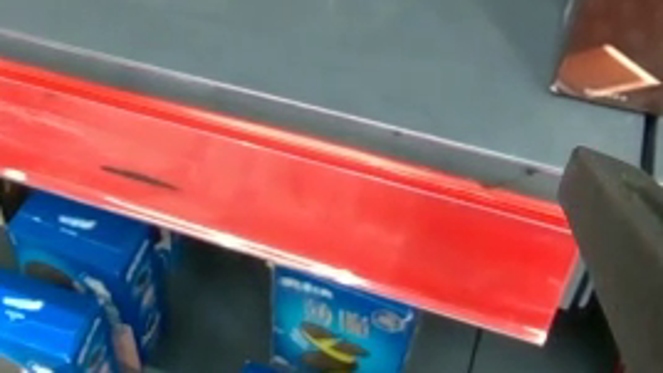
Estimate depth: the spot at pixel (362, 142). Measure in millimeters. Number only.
235
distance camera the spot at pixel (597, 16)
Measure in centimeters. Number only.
22.0
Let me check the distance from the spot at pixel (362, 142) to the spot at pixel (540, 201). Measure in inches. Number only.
2.0
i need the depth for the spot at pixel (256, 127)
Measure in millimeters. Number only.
237
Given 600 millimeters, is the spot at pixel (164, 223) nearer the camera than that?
yes
